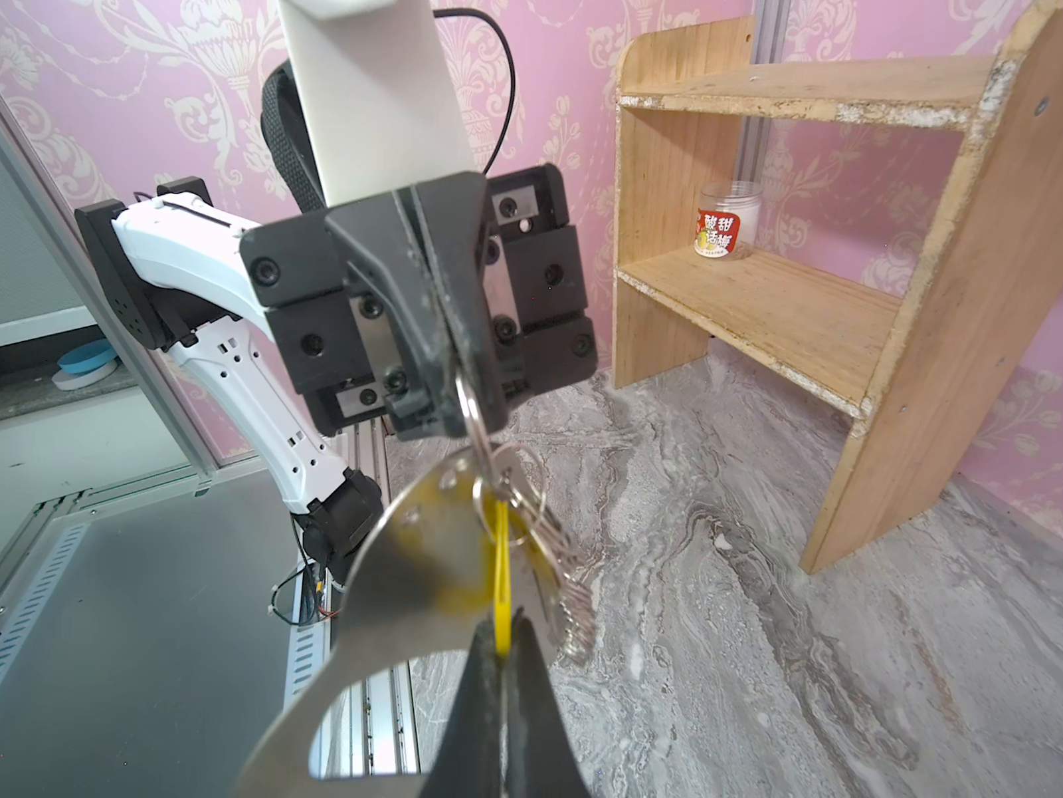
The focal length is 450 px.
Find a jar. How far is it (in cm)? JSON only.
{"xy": [727, 201], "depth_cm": 61.3}
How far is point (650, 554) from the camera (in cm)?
54.6
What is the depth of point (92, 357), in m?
0.739
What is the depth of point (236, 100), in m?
0.562
